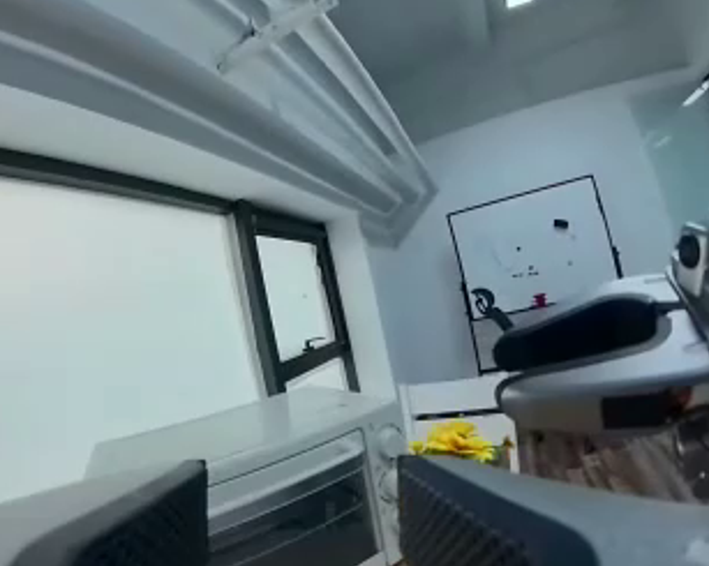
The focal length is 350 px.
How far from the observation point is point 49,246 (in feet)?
2.73

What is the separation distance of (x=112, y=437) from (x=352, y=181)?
204.2 cm

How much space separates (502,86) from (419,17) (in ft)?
2.95

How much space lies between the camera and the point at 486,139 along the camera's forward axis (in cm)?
276.6

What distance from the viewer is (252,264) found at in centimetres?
167.3

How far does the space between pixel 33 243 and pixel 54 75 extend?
50.5 cm

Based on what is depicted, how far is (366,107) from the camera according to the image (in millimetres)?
1502

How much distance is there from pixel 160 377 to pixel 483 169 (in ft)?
9.04

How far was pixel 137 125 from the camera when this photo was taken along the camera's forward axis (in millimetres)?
847

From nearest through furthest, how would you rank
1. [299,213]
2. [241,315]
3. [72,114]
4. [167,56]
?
[72,114] < [167,56] < [241,315] < [299,213]

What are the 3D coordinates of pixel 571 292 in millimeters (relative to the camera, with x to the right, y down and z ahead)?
(1625, 69, 2474)

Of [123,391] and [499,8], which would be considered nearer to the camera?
[123,391]

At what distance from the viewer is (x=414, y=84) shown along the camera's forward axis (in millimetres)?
2969

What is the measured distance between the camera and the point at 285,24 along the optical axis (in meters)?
0.85

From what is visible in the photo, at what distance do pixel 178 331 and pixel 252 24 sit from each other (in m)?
1.14

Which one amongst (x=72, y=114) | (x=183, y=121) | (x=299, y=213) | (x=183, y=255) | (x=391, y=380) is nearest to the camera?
(x=72, y=114)

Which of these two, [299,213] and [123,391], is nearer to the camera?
[123,391]

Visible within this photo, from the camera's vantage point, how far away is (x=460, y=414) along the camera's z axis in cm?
112.2

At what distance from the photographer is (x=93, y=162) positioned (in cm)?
94.5

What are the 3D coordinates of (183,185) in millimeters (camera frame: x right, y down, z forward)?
(-721, -421, 1343)

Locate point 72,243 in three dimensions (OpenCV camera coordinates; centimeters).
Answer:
(-91.3, -13.1, 91.2)

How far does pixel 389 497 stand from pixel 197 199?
1.42 m
